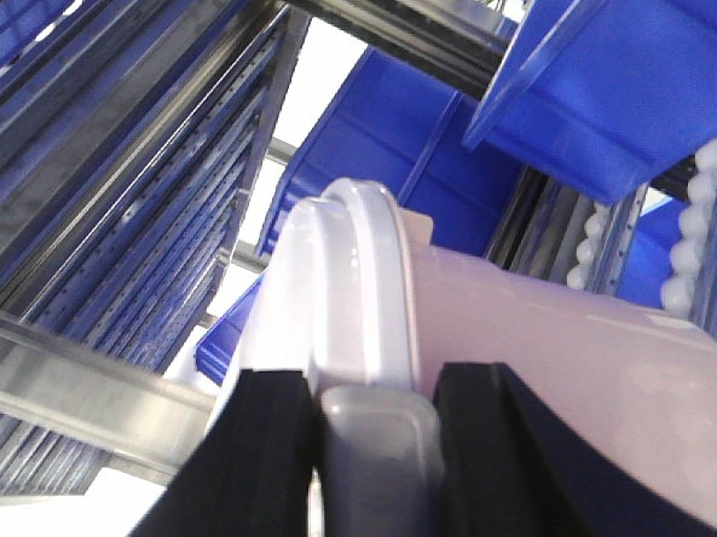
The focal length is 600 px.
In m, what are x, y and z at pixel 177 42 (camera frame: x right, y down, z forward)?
(-0.163, -0.203, 0.538)

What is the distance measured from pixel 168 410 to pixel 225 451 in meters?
0.360

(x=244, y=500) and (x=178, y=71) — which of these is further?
(x=178, y=71)

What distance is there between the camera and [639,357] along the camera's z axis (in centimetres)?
15.1

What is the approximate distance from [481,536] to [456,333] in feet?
0.217

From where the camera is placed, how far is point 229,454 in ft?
0.279

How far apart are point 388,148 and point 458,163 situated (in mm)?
103

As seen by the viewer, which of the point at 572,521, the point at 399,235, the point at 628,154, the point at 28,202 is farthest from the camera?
the point at 628,154

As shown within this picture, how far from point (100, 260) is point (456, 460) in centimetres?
88.5

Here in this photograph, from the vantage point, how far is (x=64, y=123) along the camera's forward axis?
44.1cm

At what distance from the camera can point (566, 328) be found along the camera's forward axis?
0.150 meters

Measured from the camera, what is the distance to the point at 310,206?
144 mm

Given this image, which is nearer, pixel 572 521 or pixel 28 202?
pixel 572 521

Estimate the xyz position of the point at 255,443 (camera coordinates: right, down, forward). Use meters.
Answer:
(-0.015, 0.025, 0.087)

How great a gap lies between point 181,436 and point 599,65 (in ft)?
1.318

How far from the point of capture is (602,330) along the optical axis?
0.503 feet

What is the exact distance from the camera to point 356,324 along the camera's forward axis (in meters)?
0.110

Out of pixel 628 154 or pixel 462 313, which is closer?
pixel 462 313

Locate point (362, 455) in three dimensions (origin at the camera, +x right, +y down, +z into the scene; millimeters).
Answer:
(1, 29, 93)

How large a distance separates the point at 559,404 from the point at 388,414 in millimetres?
59

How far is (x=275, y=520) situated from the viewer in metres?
0.073

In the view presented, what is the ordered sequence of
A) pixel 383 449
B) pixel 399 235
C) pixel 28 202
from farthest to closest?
1. pixel 28 202
2. pixel 399 235
3. pixel 383 449

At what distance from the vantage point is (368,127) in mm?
856
